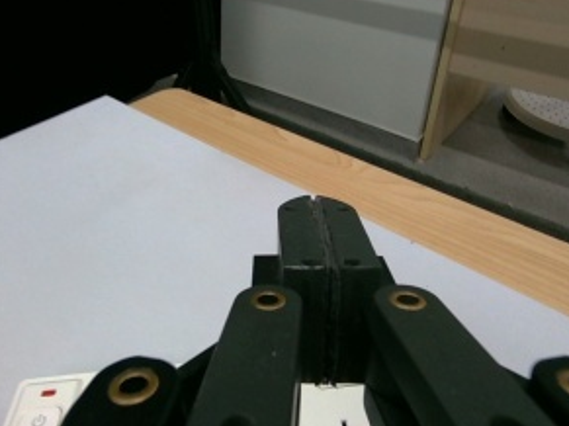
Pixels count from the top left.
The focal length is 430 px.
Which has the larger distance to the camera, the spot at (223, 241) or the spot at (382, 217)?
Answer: The spot at (382, 217).
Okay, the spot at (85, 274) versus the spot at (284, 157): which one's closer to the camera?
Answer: The spot at (85, 274), by the look of it.
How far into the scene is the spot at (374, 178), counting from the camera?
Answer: Estimated at 0.413 m.
